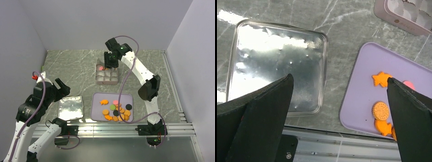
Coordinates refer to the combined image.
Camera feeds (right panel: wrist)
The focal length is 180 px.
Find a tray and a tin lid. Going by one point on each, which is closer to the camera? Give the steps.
Tray: at (361, 80), depth ≈ 45.1 cm
Tin lid: at (276, 67), depth ≈ 36.9 cm
Compare the depths: 36.9 < 45.1
Closer: tin lid
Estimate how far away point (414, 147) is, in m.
0.09
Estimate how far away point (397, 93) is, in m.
0.12
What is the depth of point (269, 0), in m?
0.37
